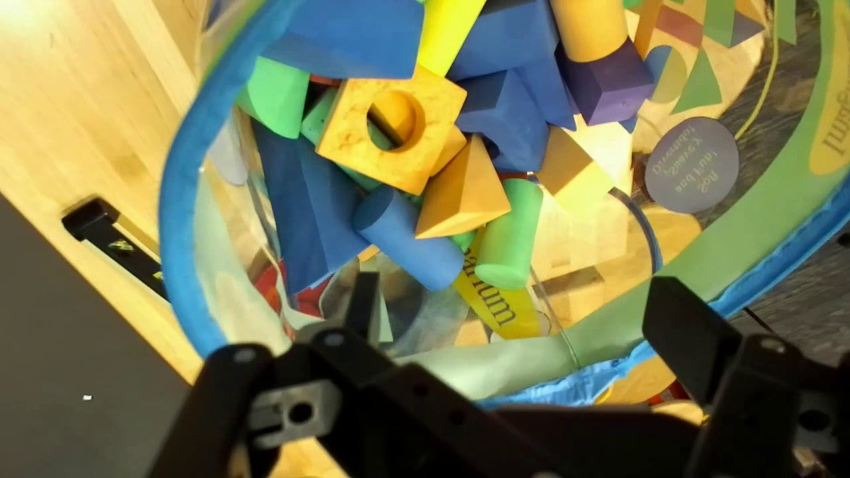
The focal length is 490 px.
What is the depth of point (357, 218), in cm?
32.1
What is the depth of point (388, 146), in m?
0.32
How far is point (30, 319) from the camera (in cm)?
170.1
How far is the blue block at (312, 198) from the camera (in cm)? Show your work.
Actual span: about 6.0 cm
Edge pixels: (272, 207), (357, 189)
Span in pixels = sqrt((357 - 272)^2 + (207 - 189)^2) = 87 px
Distance from the camera = focal length * actual span / span in pixels = 490 * 6.0 / 87 = 33.8 cm
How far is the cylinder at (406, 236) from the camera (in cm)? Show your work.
Actual span: about 8.2 cm
Edge pixels: (364, 199), (453, 279)
Span in pixels = sqrt((453 - 364)^2 + (279 - 199)^2) = 120 px
Distance from the camera = focal length * actual span / span in pixels = 490 * 8.2 / 120 = 33.5 cm
